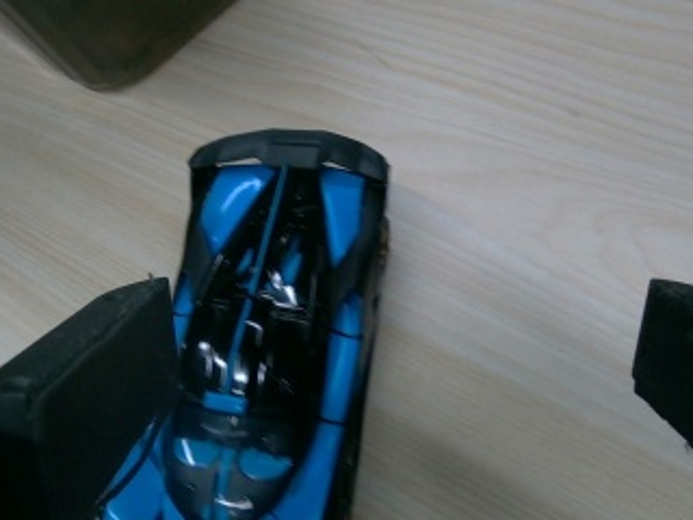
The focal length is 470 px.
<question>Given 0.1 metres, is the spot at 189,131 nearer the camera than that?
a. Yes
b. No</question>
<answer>b</answer>
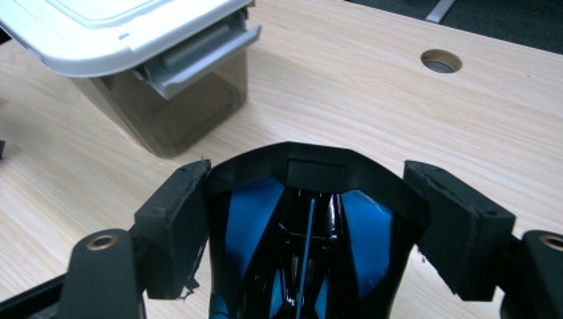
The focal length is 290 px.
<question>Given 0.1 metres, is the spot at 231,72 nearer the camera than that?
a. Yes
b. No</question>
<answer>b</answer>
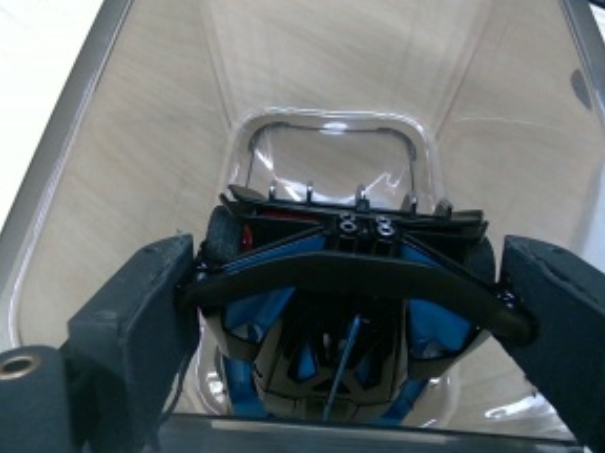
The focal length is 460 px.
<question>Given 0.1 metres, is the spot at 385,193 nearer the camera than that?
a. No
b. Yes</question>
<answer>a</answer>
